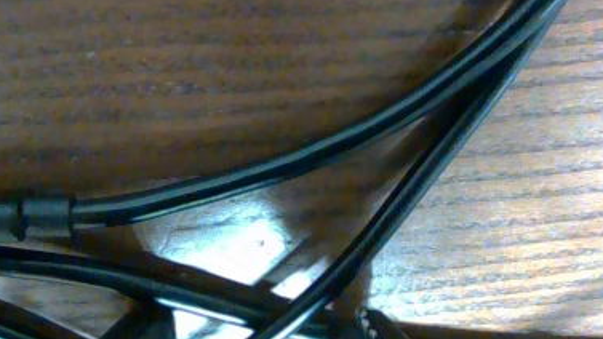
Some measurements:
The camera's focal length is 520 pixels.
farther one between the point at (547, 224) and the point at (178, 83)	The point at (547, 224).
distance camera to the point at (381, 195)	9cm.
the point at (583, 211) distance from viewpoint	10cm.
